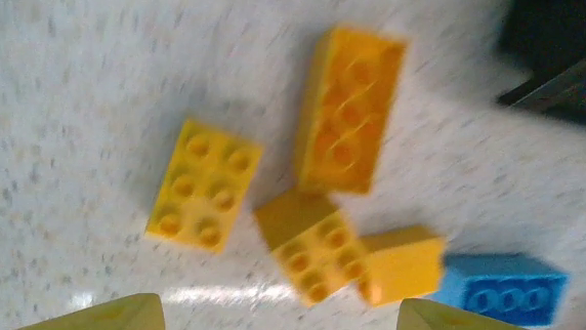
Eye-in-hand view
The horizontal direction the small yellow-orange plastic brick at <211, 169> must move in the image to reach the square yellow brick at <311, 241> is right.
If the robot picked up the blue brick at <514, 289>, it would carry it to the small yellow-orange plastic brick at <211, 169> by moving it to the left in the frame.
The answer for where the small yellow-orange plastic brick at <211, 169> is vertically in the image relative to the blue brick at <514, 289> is up.
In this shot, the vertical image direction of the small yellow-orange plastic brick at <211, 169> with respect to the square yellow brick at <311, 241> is up.
